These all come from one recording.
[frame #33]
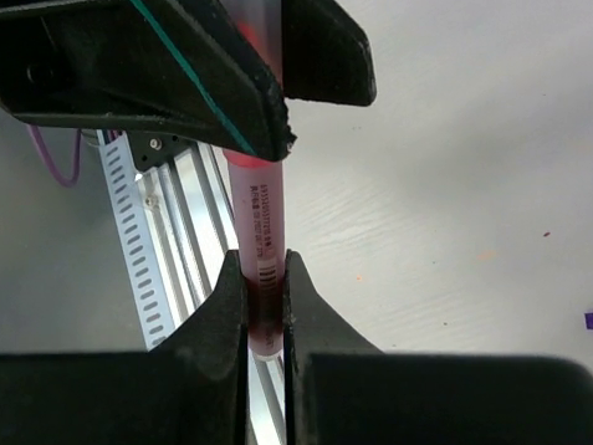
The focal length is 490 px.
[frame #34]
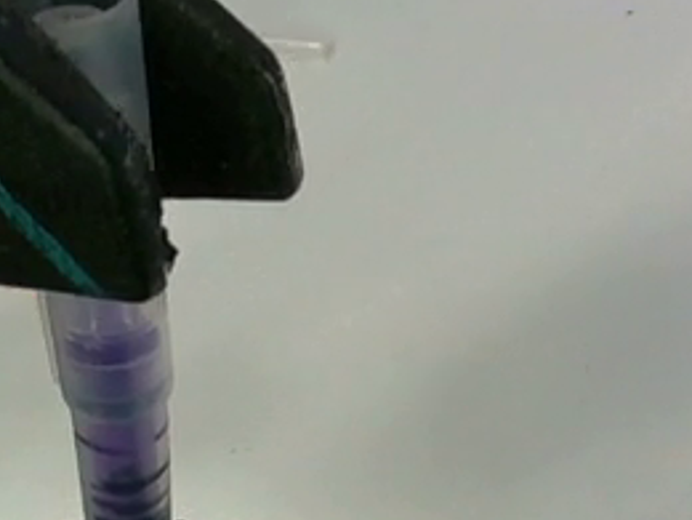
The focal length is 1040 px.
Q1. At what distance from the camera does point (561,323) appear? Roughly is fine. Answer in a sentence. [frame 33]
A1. I'd estimate 293mm.

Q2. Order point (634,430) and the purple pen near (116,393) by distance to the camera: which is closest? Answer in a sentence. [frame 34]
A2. Pretty sure it's the purple pen near (116,393).

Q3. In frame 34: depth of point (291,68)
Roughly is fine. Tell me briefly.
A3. Close to 436mm.

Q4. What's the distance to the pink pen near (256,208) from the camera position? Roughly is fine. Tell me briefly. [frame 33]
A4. Roughly 101mm from the viewpoint.

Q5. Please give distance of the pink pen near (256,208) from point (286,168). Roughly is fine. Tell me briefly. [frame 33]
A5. Roughly 289mm.

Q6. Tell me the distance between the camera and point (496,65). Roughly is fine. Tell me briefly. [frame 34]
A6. Maybe 416mm.

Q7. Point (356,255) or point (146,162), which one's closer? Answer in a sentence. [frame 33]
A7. Point (356,255) sits closer.

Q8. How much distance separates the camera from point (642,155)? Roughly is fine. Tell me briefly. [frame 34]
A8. Approximately 390mm.

